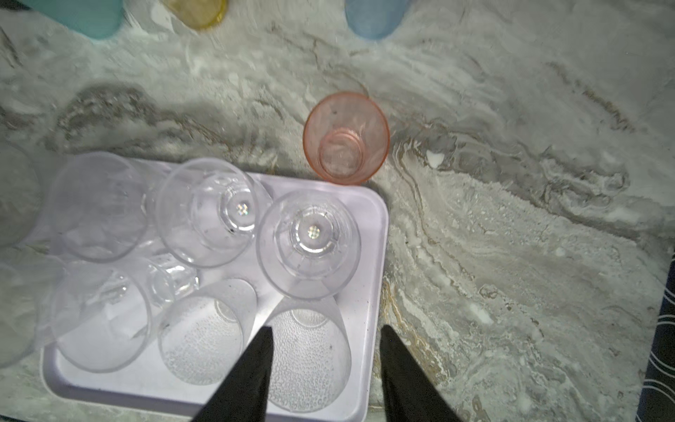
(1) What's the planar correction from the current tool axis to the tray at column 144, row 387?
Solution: Left by 216 mm; down by 213 mm
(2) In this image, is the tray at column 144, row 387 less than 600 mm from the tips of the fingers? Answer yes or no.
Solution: Yes
